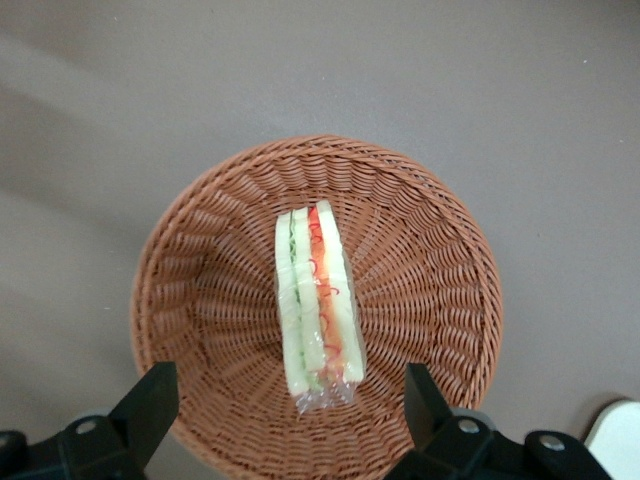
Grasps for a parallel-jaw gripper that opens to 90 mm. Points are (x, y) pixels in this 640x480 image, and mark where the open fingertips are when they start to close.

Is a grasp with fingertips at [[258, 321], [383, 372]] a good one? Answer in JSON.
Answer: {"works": true}

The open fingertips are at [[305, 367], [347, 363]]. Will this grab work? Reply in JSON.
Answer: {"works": false, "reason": "too_narrow"}

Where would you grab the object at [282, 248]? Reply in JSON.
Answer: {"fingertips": [[266, 337], [372, 311]]}

